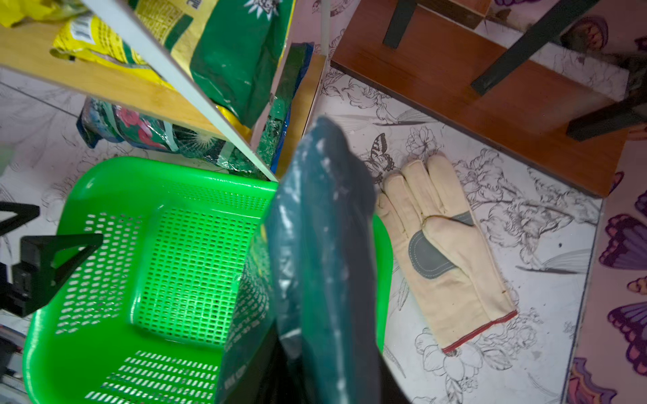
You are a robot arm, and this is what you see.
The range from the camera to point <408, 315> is 34.0 cm.
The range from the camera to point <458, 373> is 33.2 cm.
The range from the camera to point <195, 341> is 33.0 cm.
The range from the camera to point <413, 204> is 34.6 cm.
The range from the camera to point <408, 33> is 37.4 cm.
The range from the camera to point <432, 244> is 33.9 cm.
